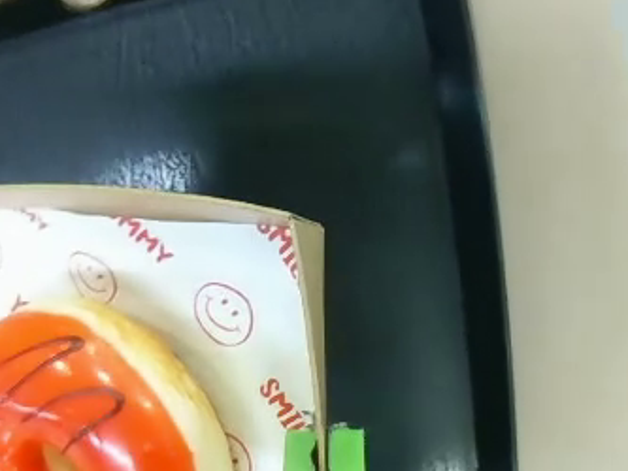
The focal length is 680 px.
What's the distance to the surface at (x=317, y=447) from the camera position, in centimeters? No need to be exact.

13

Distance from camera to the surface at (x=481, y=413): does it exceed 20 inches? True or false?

false

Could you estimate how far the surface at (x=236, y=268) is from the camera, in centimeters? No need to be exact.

15

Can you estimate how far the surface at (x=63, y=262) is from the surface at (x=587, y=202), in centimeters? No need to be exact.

26

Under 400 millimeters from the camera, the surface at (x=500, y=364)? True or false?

true

